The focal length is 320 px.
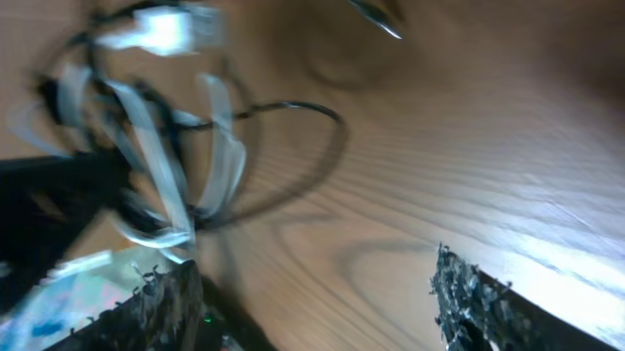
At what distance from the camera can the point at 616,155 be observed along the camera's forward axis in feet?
0.373

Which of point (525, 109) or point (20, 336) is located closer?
point (525, 109)

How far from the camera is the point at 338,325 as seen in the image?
0.267 m

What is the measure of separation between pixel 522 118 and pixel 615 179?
38 mm

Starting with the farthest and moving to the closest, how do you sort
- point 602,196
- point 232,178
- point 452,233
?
point 232,178 > point 452,233 > point 602,196

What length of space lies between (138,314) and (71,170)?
0.351 ft

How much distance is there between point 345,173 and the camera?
22.5 centimetres

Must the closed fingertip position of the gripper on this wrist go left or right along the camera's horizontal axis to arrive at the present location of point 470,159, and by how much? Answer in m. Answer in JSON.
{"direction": "right", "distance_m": 0.079}

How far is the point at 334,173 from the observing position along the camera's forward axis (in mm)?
235

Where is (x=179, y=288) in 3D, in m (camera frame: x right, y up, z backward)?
(-0.034, -0.030, -0.083)

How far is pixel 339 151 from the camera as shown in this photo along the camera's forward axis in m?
0.226

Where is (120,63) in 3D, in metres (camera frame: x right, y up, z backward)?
(-0.456, 0.267, -0.759)

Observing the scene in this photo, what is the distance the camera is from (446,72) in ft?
0.511

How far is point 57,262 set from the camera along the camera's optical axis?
14.0 cm

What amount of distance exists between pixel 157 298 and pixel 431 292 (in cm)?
16.3

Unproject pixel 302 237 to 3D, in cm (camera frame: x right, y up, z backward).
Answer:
(-0.7, -5.7, -28.4)

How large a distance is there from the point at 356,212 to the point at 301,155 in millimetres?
70

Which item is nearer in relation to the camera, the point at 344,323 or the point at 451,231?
the point at 451,231

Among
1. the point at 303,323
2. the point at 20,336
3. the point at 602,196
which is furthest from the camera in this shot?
the point at 20,336

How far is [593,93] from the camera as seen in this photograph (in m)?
0.115

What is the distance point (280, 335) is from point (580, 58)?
0.357 m

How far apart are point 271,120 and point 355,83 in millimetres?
106

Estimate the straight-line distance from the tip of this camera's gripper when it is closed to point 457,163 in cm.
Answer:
10.8

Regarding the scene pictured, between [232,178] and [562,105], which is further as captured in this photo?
[232,178]

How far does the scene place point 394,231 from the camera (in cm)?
20.1

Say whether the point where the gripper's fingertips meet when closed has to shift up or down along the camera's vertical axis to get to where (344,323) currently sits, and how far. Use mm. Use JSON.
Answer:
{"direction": "down", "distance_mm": 88}

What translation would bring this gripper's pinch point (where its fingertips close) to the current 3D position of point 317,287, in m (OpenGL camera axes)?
(0.007, -0.065, -0.185)
